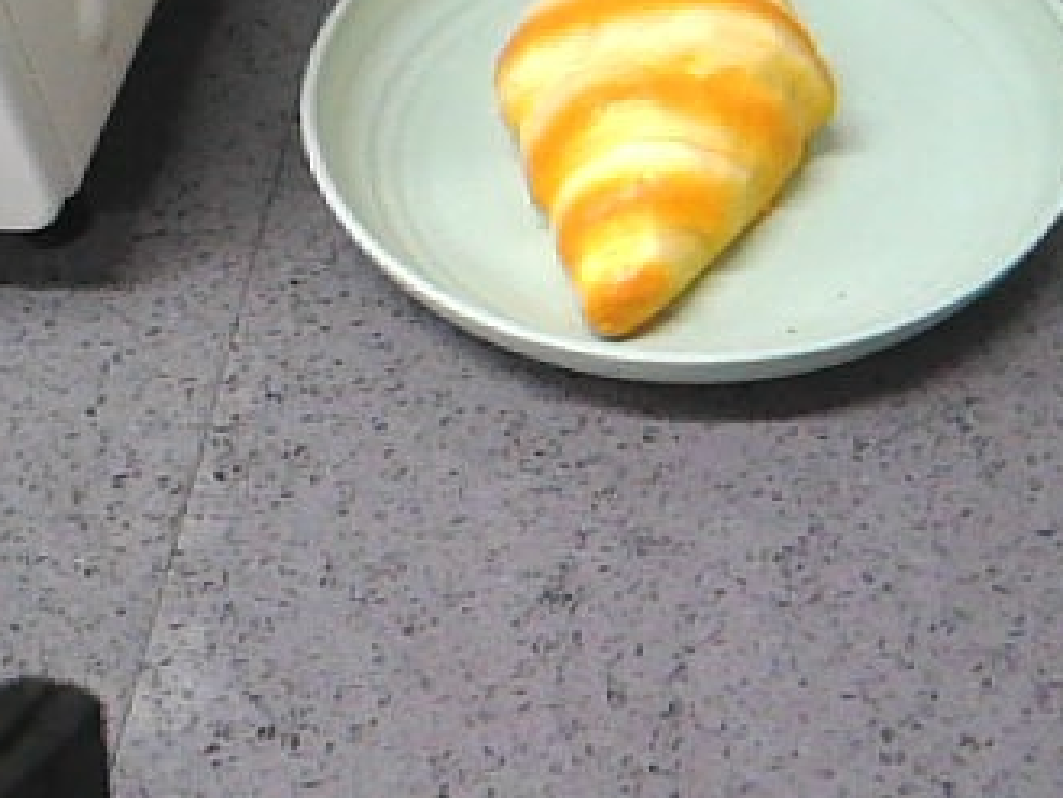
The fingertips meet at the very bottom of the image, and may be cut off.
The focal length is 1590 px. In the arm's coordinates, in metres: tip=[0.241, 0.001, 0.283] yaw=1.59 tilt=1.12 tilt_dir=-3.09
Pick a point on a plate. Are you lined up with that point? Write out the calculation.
Plate: pixel (980, 98)
Going straight down, the gripper lands: below the picture
Offset right in the picture ≈ 0.089 m
Offset up in the picture ≈ 0.276 m
Picture right, in the arm's axes = (cos(yaw), sin(yaw)) = (cos(1.59), sin(1.59)) = (-0.019, 1.000)
Picture up, in the arm's axes = (-sin(yaw), cos(yaw)) = (-1.000, -0.019)
Move = offset right × picture right + offset up × picture up = 0.089 × (-0.019, 1.000) + 0.276 × (-1.000, -0.019) = (-0.278, 0.084) m
Target = tip + move = (0.241, 0.001) + (-0.278, 0.084) = (-0.037, 0.085) m
Distance to move = √((-0.278)² + 0.084²) = 0.290 m
Lined up (within 0.02 m)? 0.290 ≥ 0.02, so no
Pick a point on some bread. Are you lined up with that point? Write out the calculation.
Bread: pixel (660, 98)
Going straight down, the gripper lands: below the picture
Offset right in the picture ≈ 0.007 m
Offset up in the picture ≈ 0.240 m
Picture right, in the arm's axes = (cos(yaw), sin(yaw)) = (cos(1.59), sin(1.59)) = (-0.019, 1.000)
Picture up, in the arm's axes = (-sin(yaw), cos(yaw)) = (-1.000, -0.019)
Move = offset right × picture right + offset up × picture up = 0.007 × (-0.019, 1.000) + 0.240 × (-1.000, -0.019) = (-0.240, 0.002) m
Target = tip + move = (0.241, 0.001) + (-0.240, 0.002) = (0.001, 0.003) m
Distance to move = √((-0.240)² + 0.002²) = 0.240 m
Lined up (within 0.02 m)? 0.240 ≥ 0.02, so no
